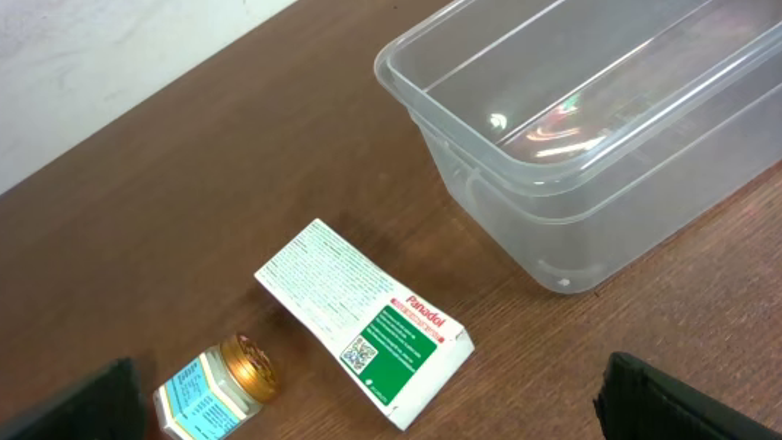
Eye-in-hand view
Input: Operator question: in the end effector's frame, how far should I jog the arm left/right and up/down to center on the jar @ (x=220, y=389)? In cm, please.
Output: You'd move 7.3 centimeters to the left and 10.1 centimeters down.
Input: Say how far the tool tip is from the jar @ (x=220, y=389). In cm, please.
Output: Distance is 15.5 centimeters.
